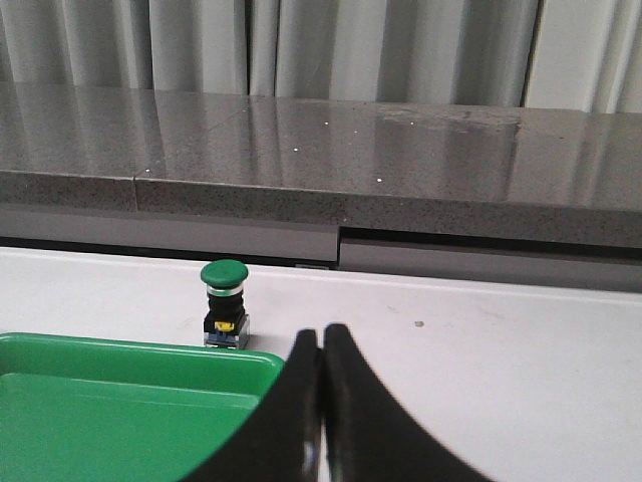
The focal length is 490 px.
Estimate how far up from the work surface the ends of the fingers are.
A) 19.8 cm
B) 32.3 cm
A
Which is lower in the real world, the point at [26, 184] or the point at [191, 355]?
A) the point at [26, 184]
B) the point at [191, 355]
B
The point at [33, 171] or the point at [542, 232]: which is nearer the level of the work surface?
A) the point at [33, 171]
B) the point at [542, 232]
B
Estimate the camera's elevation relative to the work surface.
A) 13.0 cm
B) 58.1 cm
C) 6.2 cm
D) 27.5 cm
D
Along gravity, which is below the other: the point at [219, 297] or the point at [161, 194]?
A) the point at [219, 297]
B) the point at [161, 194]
A
